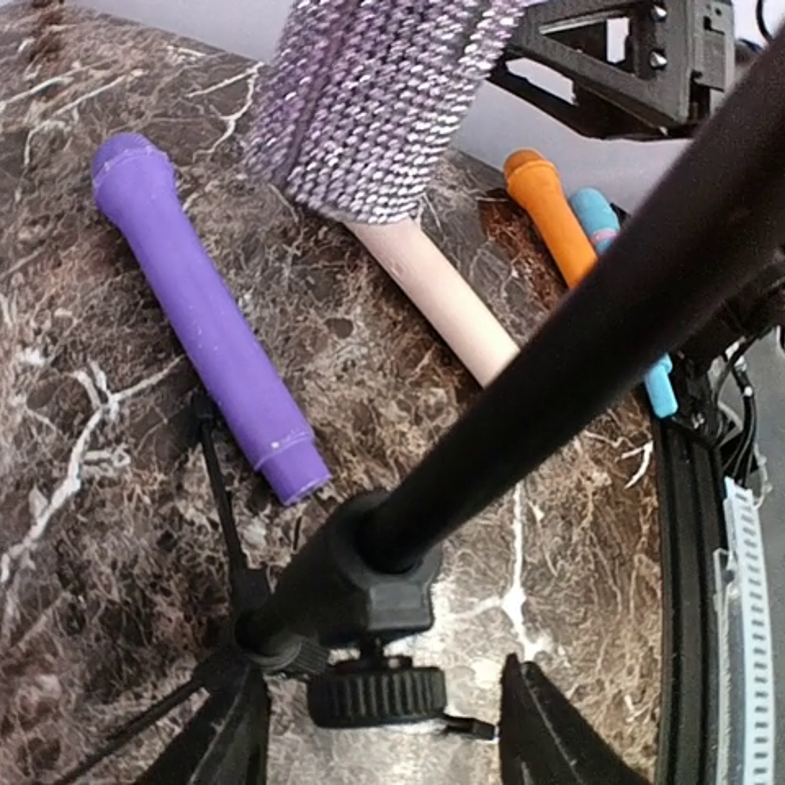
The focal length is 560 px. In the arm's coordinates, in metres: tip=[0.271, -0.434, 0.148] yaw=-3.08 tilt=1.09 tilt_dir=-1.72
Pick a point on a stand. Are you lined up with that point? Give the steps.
Stand: at (581, 329)
Spot straight below the gripper: (384, 691)
Gap right in the picture ≈ -0.013 m (measured in the arm's xy plane; from this camera angle, the point appears right of the landing spot)
Gap up in the picture ≈ 0.019 m
Picture right, in the arm's axes = (cos(yaw), sin(yaw)) = (cos(-3.08), sin(-3.08)) = (-0.998, -0.062)
Picture up, in the arm's axes = (-sin(yaw), cos(yaw)) = (0.062, -0.998)
Move = gap right × picture right + gap up × picture up = -0.013 × (-0.998, -0.062) + 0.019 × (0.062, -0.998) = (0.014, -0.018) m
Target = tip + move = (0.271, -0.434) + (0.014, -0.018) = (0.285, -0.452) m
Distance to move = √(0.014² + (-0.018)²) = 0.023 m
Lined up (within 0.02 m)? 0.023 ≥ 0.02, so no
